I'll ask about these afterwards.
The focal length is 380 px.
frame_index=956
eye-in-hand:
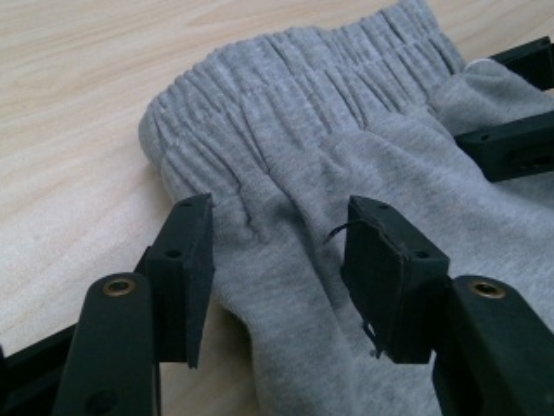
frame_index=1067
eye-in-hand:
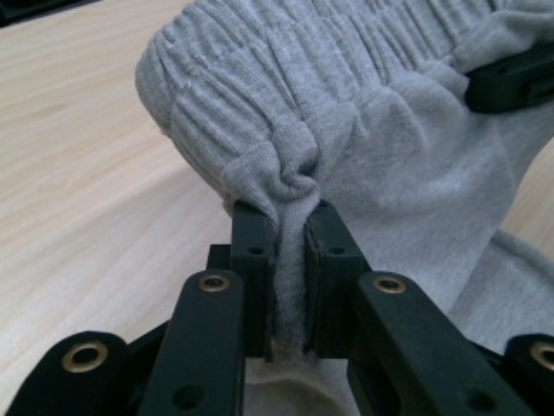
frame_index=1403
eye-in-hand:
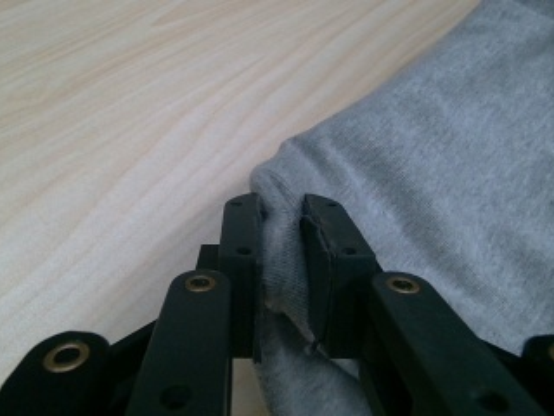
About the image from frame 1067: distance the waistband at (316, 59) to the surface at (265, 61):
1.6 cm
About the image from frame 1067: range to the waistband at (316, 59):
10.8 cm
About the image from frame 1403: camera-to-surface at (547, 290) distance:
15.5 cm
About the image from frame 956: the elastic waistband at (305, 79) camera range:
14.5 cm
